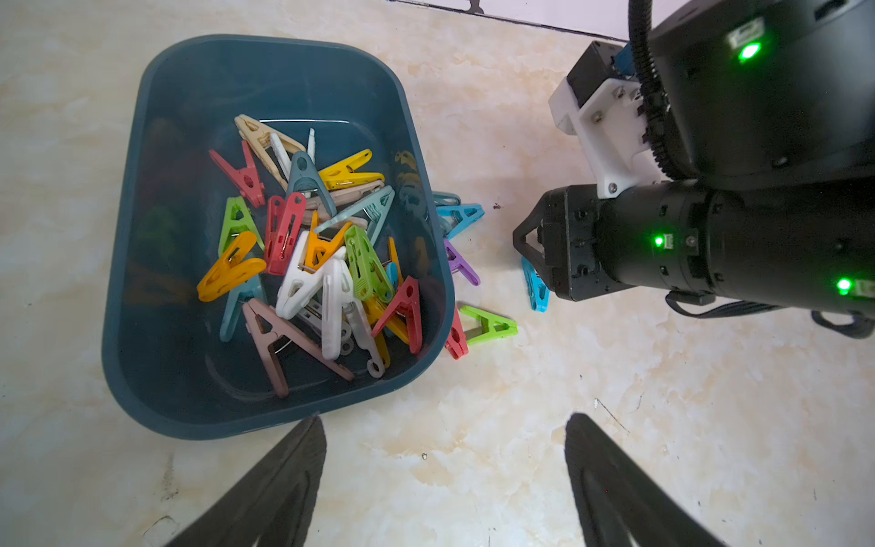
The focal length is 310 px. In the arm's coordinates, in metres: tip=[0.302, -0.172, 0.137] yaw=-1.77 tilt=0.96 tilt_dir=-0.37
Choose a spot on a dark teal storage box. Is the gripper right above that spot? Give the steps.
Dark teal storage box: at (142, 190)
Where the gripper would land: (394, 434)
Error right in the picture ≈ -0.148 m
Error up in the picture ≈ 0.109 m
Picture right, in the arm's axes = (cos(yaw), sin(yaw)) = (cos(-1.77), sin(-1.77)) = (-0.198, -0.980)
Picture up, in the arm's axes = (-sin(yaw), cos(yaw)) = (0.980, -0.198)
Move = error right · picture right + error up · picture up = -0.148 · (-0.198, -0.980) + 0.109 · (0.980, -0.198) = (0.136, 0.123) m
New position = tip + move = (0.302, -0.172) + (0.136, 0.123) = (0.438, -0.049) m
Distance to move = √(0.136² + 0.123²) = 0.183 m
Lined up (within 0.02 m)? 0.183 ≥ 0.02, so no
